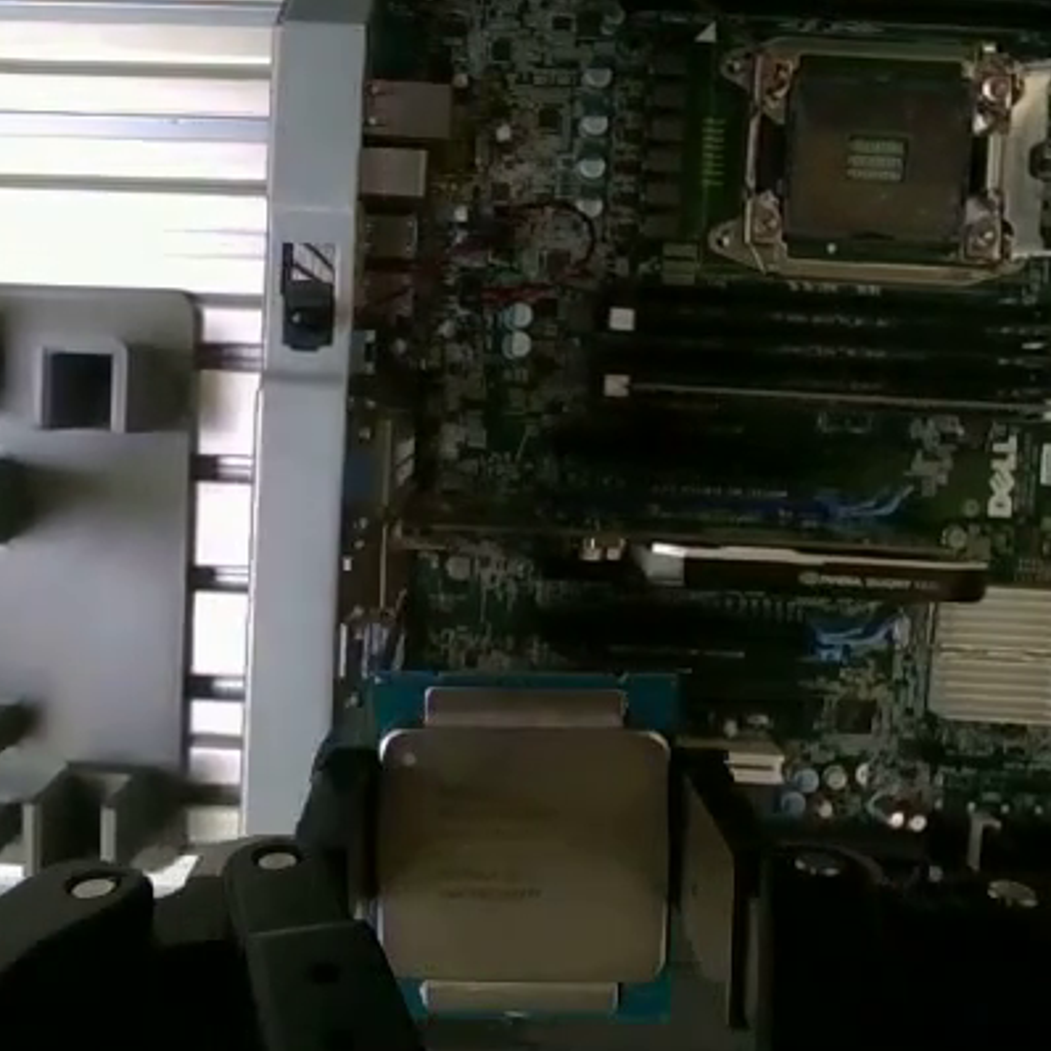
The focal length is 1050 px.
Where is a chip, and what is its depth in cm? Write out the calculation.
Location: (875, 125)
Edges: (788, 150), (973, 150)
Size in pixels = 973 − 788 = 185 px
Physical size ≈ 5.9 cm
Distance = focal length × physical size / size in pixels = 1050 × 5.9 / 185 = 33.5 cm
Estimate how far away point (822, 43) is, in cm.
33.3
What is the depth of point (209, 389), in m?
0.370
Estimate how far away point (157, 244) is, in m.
0.367
